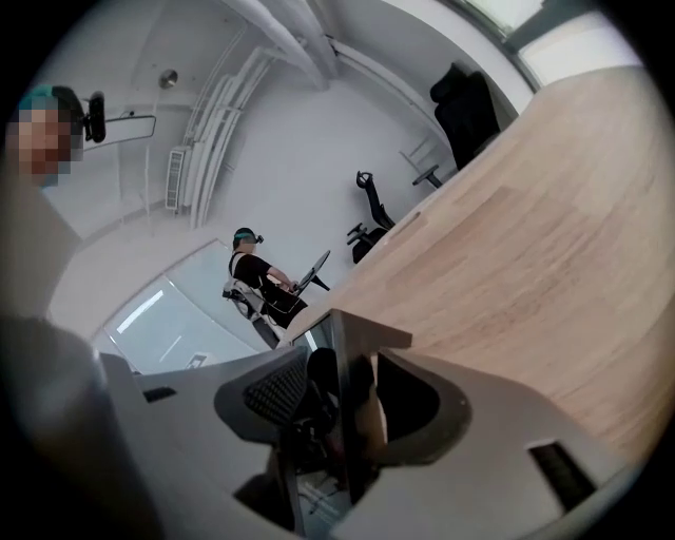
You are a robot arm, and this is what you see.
How far away does the spot at (x=328, y=244) sit from the point where this was shot (cm)? Digits only.
213
How far away does the spot at (x=350, y=136) sit from the point where this was shot (cm)? Digits only.
146
How far away does the spot at (x=254, y=189) sit from the point where this was shot (cm)? Digits only.
194
